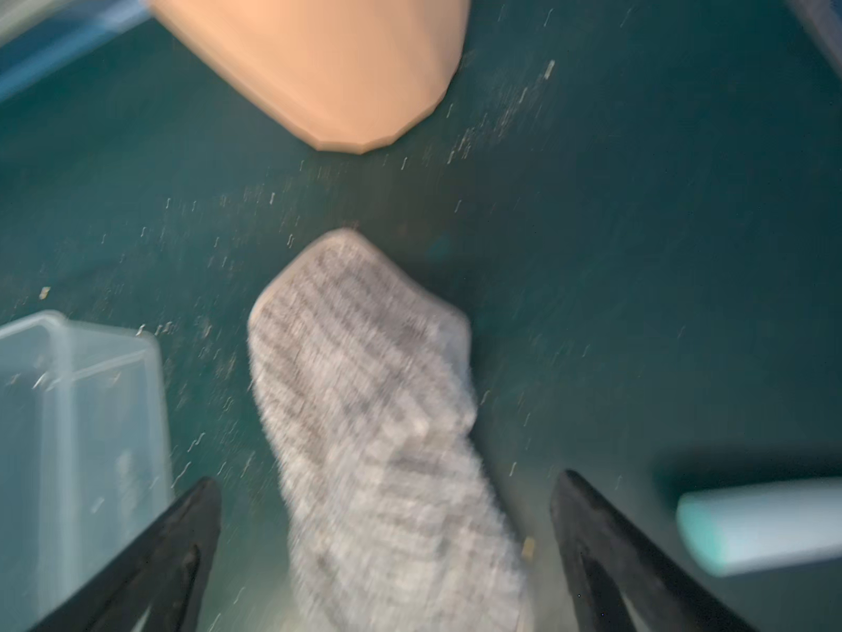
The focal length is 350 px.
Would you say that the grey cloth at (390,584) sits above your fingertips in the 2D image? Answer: No.
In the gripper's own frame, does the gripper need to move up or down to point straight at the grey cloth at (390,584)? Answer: Move the gripper down.
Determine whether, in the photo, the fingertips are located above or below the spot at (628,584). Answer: The fingertips appear above the spot at (628,584) in the photo.
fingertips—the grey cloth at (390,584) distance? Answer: Close to 0.115 m.
